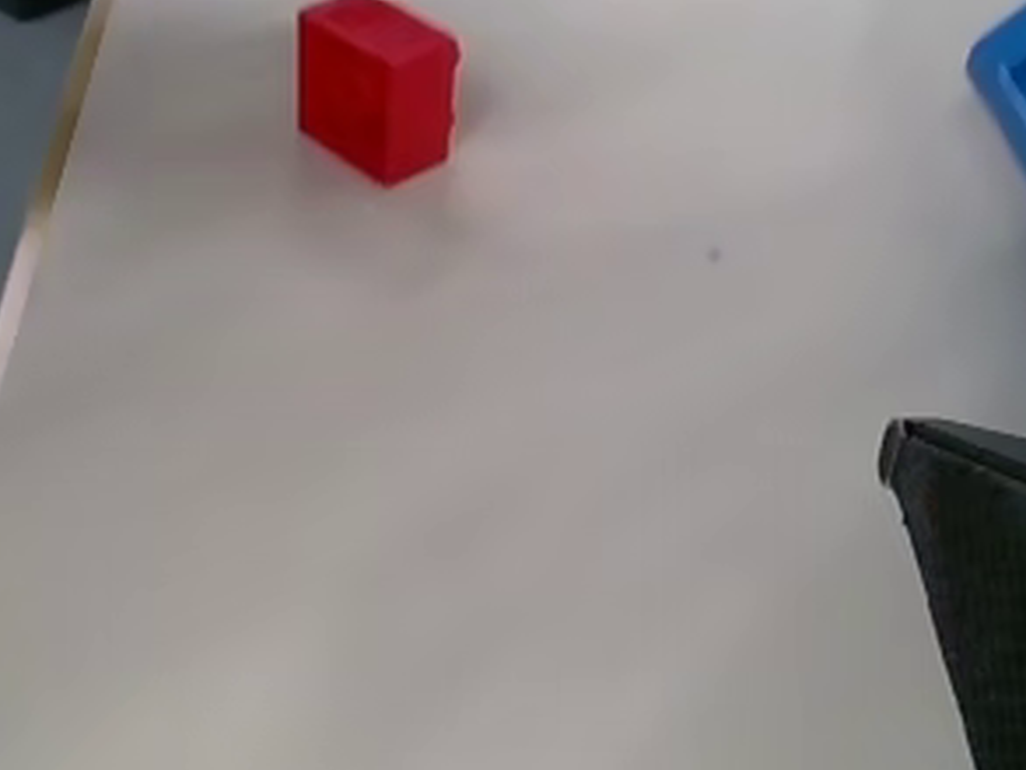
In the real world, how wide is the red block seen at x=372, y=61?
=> Around 0.036 m across.
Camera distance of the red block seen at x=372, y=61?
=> Around 0.291 m.
